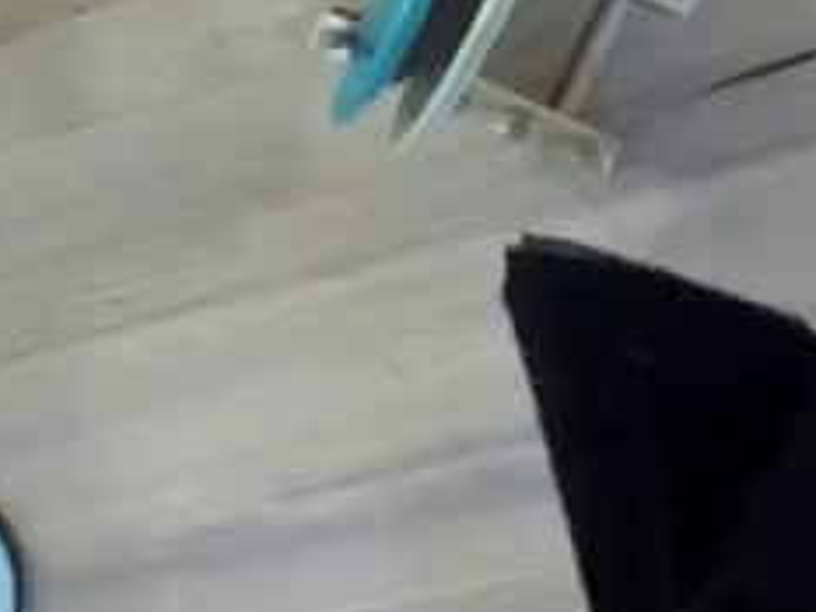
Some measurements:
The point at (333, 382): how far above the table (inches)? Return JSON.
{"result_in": 0.0}
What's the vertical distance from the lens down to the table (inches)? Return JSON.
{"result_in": 20.5}
